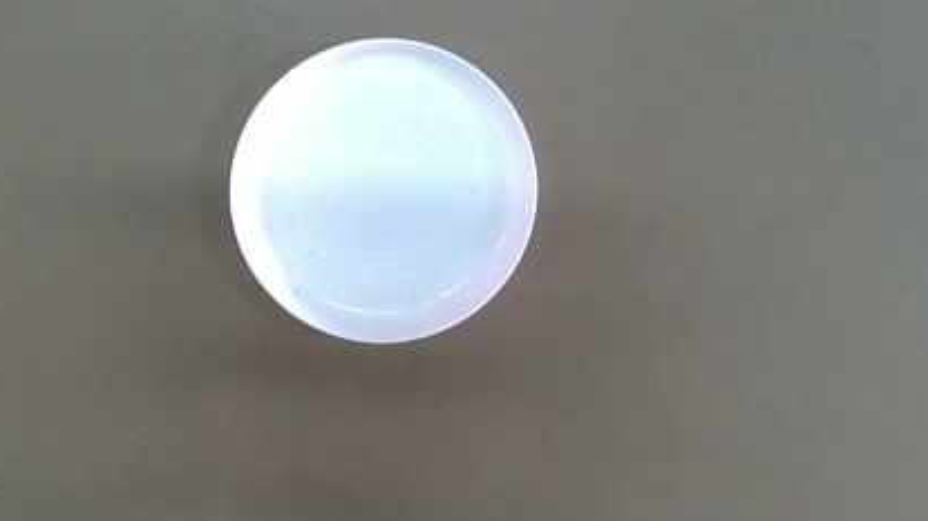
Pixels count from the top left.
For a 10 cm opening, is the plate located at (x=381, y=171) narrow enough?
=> no
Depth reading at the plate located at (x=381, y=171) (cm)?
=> 52.8 cm
